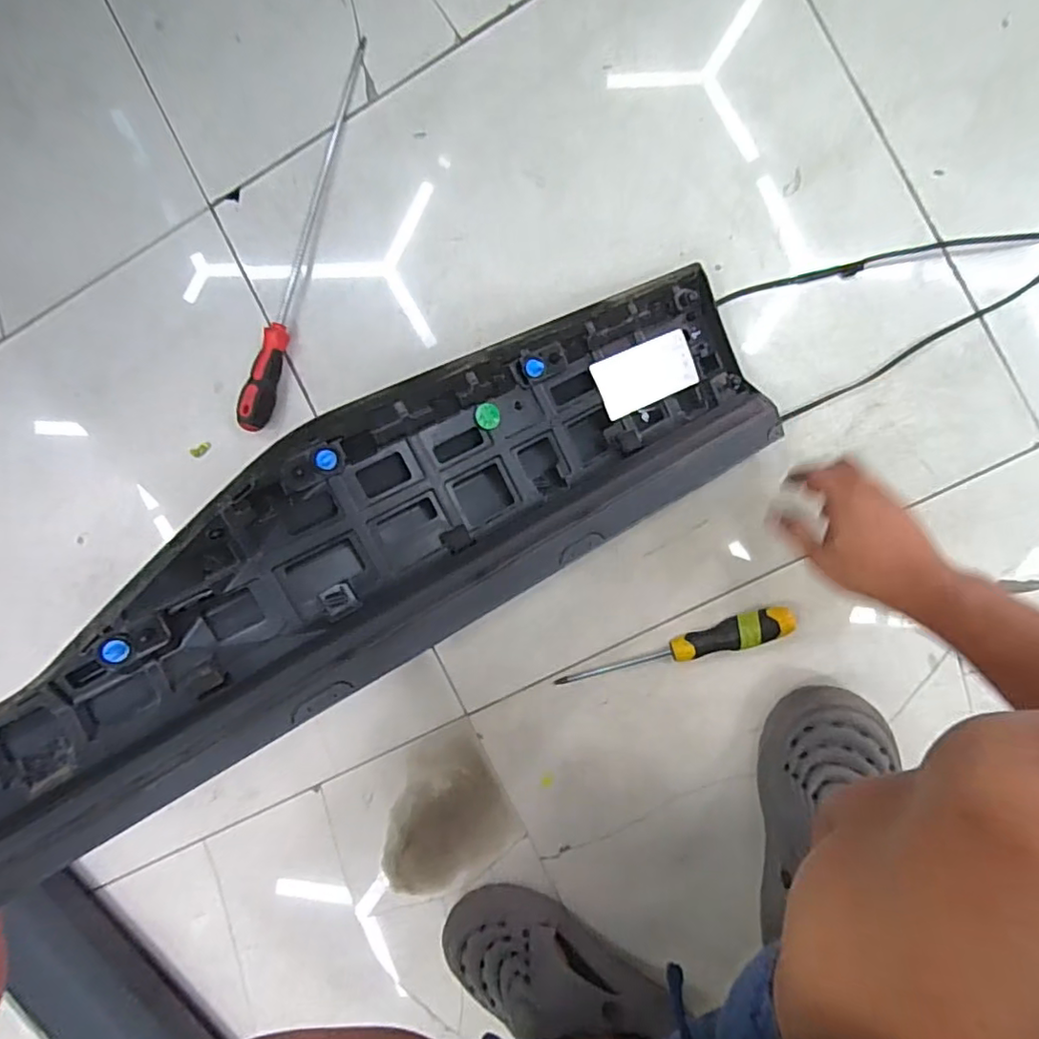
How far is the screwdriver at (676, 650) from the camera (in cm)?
57.1
